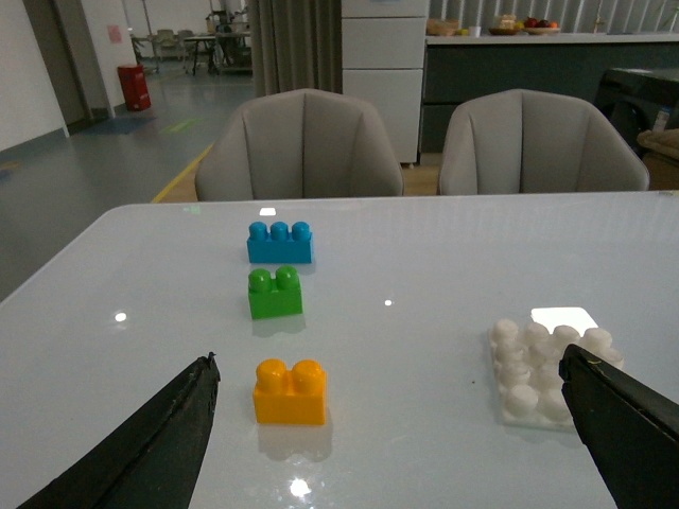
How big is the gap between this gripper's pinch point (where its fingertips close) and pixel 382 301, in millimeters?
461

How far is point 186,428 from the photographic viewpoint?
83 millimetres

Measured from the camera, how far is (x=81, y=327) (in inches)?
20.94

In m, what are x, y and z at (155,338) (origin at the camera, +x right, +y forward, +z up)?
(-0.221, 0.507, -0.094)

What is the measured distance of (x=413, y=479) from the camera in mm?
343

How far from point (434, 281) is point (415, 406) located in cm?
23.4

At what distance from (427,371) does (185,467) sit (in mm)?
390

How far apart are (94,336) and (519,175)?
3.148 feet

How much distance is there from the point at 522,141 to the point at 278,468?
0.965 m

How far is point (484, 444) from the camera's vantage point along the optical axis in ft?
1.204

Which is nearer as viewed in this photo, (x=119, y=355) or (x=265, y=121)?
(x=119, y=355)

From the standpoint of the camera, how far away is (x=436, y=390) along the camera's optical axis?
1.382 feet

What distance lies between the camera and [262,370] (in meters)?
0.368

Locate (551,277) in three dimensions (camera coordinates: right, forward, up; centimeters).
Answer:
(30.4, 60.5, -2.3)

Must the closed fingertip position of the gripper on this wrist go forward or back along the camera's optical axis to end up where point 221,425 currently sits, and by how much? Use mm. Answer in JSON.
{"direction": "forward", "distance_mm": 288}

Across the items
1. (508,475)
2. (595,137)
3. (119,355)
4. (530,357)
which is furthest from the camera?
(595,137)

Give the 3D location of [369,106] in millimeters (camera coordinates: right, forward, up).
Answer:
(74, 1031, 377)

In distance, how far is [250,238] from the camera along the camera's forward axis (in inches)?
24.86

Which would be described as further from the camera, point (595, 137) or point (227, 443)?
point (595, 137)

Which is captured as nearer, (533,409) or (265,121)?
(533,409)

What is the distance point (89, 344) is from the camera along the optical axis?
1.649 ft

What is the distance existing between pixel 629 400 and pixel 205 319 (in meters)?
0.509

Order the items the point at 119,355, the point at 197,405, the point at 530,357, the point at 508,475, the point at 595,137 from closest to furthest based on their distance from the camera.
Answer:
the point at 197,405, the point at 508,475, the point at 530,357, the point at 119,355, the point at 595,137

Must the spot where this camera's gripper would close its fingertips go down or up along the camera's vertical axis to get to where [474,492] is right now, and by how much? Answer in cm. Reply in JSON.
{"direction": "down", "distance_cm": 16.2}

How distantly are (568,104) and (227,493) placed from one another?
110.4 centimetres

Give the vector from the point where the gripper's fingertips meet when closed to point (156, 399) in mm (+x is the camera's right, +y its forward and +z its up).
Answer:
(-45, -19, -6)

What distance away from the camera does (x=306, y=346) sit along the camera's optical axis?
0.485 metres
